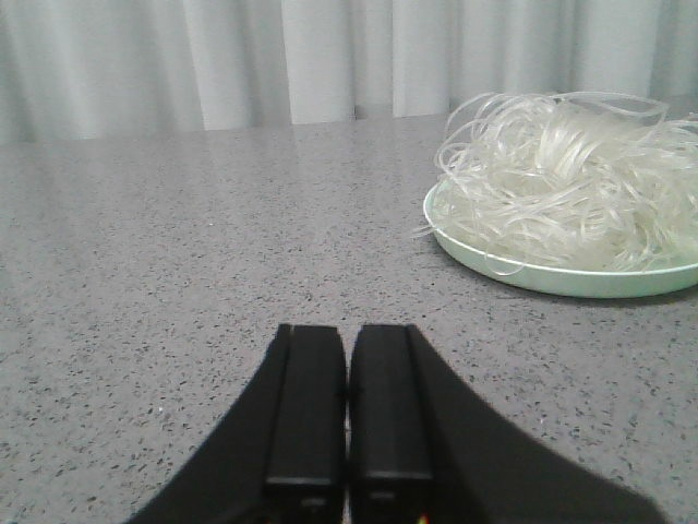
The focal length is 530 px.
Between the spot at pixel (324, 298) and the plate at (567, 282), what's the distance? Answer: 12.6 cm.
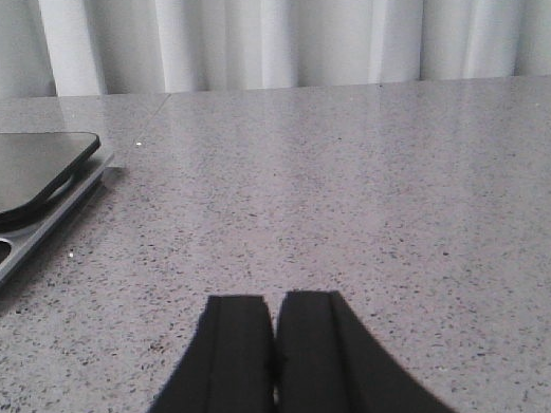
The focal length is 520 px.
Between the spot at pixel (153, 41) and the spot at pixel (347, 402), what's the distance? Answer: 68.1 cm.
